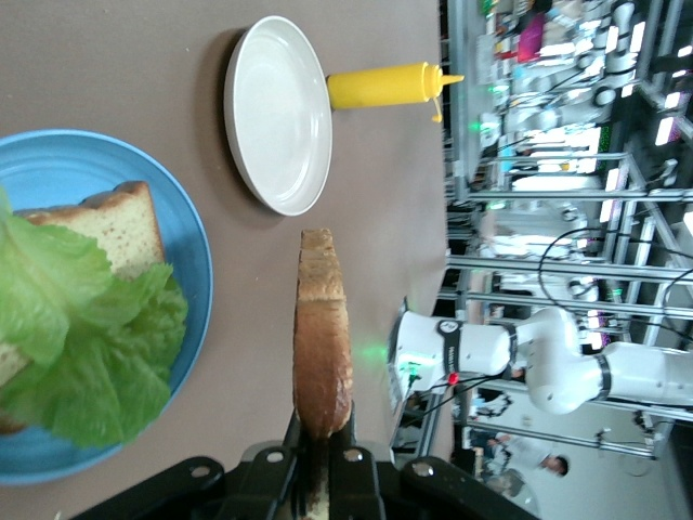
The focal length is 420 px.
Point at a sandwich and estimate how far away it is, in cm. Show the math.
Position in the image: (94, 308)
Edge pixels: (93, 196), (93, 445)
Apparent size = 445 − 196 = 249 px
Actual size ≈ 15.2 cm
Depth = focal length × actual size / apparent size = 420 × 15.2 / 249 = 25.6 cm
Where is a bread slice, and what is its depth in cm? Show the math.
Position in the image: (323, 371)
Edge pixels: (293, 334), (349, 334)
Apparent size = 349 − 293 = 56 px
Actual size ≈ 1.8 cm
Depth = focal length × actual size / apparent size = 420 × 1.8 / 56 = 13.5 cm
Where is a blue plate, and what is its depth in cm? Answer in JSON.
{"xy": [49, 167], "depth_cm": 24.3}
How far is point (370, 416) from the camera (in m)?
0.860
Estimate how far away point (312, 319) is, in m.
0.138
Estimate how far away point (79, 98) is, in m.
0.266
